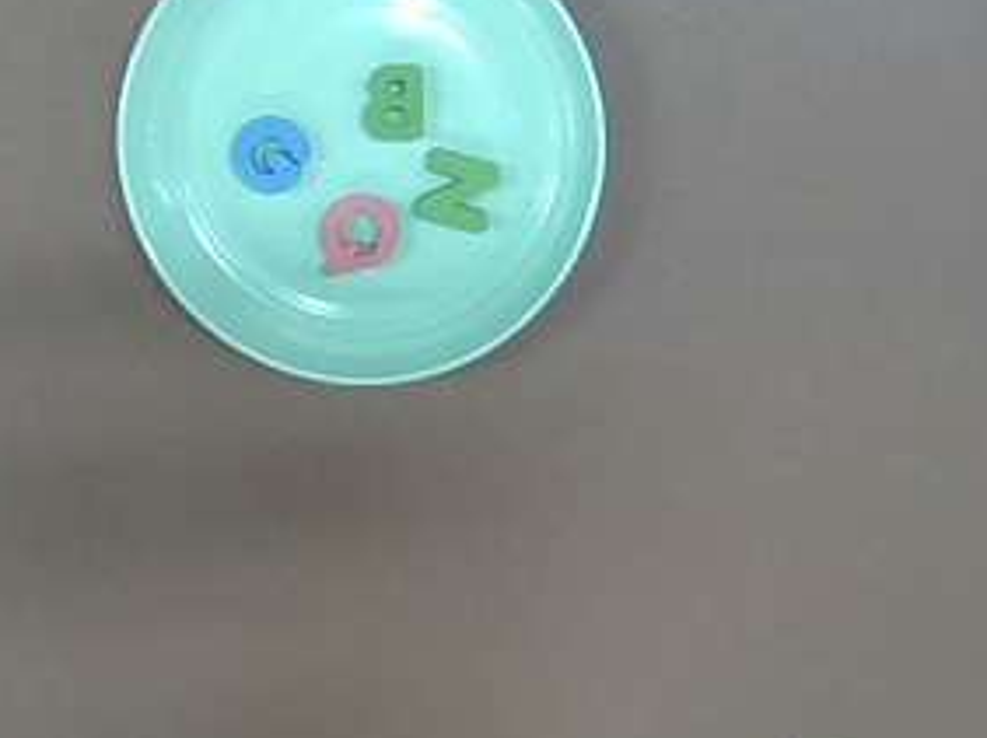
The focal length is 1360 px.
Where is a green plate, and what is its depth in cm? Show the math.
Location: (362, 120)
Edges: (120, 139), (603, 139)
Span in pixels = 603 - 120 = 483 px
Real span ~ 19.7 cm
Depth = focal length * real span / span in pixels = 1360 * 19.7 / 483 = 55.5 cm
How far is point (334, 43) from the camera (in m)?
0.56
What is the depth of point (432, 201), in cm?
57.3
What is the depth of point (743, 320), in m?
0.58
